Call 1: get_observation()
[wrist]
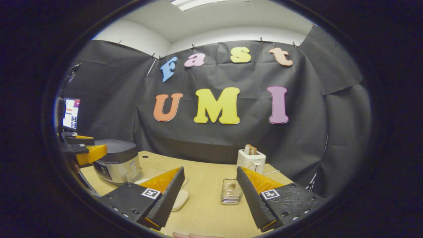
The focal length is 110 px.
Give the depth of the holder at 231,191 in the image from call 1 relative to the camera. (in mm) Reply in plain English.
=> The holder at 231,191 in the image from call 1 appears at a camera distance of 297 millimeters.
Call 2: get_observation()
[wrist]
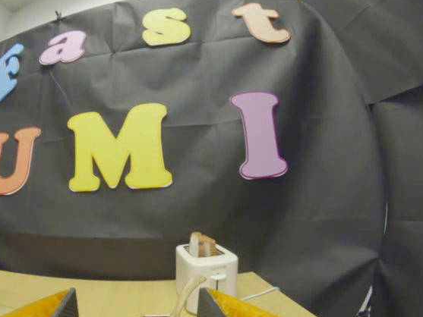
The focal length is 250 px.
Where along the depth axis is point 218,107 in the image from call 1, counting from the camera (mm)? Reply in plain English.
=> The distance from the camera to point 218,107 in the image from call 1 is 806 millimeters.
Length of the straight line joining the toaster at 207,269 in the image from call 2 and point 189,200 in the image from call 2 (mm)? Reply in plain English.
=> The straight-line distance between the toaster at 207,269 in the image from call 2 and point 189,200 in the image from call 2 is 293 millimeters.
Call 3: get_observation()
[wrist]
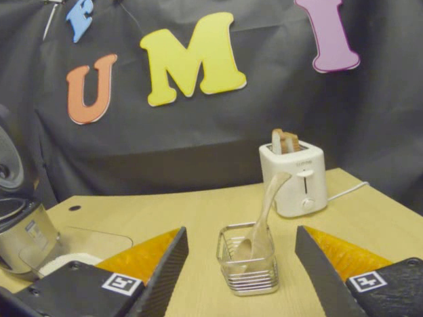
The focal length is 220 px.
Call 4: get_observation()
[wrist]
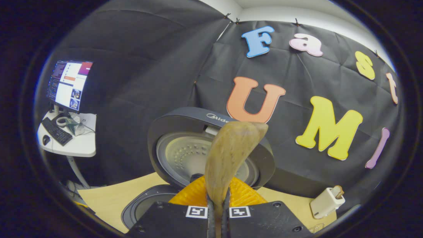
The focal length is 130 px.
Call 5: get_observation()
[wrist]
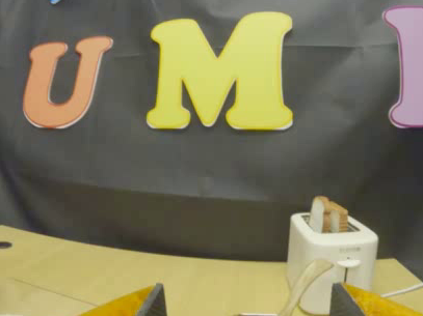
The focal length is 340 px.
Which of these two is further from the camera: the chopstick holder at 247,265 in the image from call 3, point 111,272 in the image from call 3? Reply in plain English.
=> For the chopstick holder at 247,265 in the image from call 3 versus point 111,272 in the image from call 3, the deeper object is the chopstick holder at 247,265 in the image from call 3.
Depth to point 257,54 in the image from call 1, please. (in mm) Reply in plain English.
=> The z-distance from the camera to point 257,54 in the image from call 1 is 708 millimeters.
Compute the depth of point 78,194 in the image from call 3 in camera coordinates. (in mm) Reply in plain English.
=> Along the camera's viewing axis, point 78,194 in the image from call 3 is 982 millimeters out.
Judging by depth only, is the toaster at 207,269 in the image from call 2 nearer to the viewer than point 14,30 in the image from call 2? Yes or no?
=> yes
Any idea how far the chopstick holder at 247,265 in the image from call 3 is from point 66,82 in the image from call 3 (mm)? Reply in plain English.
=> As the crow flies, the chopstick holder at 247,265 in the image from call 3 to point 66,82 in the image from call 3 is 1158 millimeters.
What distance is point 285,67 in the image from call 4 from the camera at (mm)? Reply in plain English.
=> The estimated depth of point 285,67 in the image from call 4 from the camera is 646 millimeters.
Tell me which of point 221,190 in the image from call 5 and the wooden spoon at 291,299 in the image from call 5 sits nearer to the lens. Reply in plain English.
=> Measured from the camera, the closer of point 221,190 in the image from call 5 and the wooden spoon at 291,299 in the image from call 5 is the wooden spoon at 291,299 in the image from call 5.
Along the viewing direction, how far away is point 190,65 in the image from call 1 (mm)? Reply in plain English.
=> Point 190,65 in the image from call 1 is at a depth of 958 millimeters.
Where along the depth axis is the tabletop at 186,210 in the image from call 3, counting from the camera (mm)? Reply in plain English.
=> The scene depth at the tabletop at 186,210 in the image from call 3 is 637 millimeters.
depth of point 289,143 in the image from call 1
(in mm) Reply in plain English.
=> Point 289,143 in the image from call 1 sits 623 millimeters from the camera.
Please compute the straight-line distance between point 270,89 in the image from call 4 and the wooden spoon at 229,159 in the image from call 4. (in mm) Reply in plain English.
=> Point 270,89 in the image from call 4 and the wooden spoon at 229,159 in the image from call 4 sit about 735 millimeters from each other.
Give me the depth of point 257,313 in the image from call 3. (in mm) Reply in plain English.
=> Point 257,313 in the image from call 3 lies at roughly 220 millimeters from the camera.
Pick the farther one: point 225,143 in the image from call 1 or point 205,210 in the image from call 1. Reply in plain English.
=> From the camera's viewpoint, the farther of point 225,143 in the image from call 1 and point 205,210 in the image from call 1 is point 225,143 in the image from call 1.
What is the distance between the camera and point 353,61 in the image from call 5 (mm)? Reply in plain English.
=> The picture puts point 353,61 in the image from call 5 at a depth of 664 millimeters.
